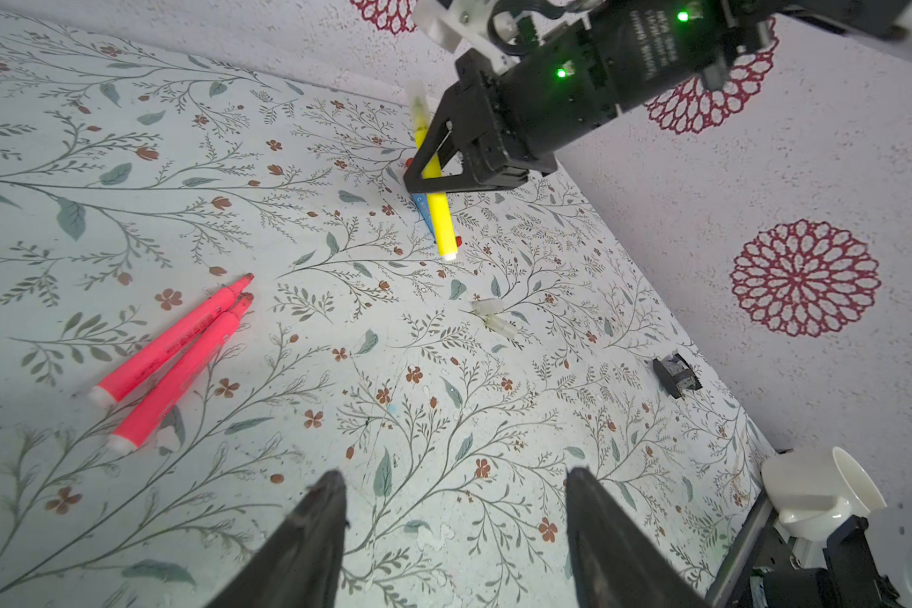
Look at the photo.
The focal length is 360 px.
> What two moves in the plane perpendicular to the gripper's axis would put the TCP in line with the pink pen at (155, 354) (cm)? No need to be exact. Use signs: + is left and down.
(20, 6)
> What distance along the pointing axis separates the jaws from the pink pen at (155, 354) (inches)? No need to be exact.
5
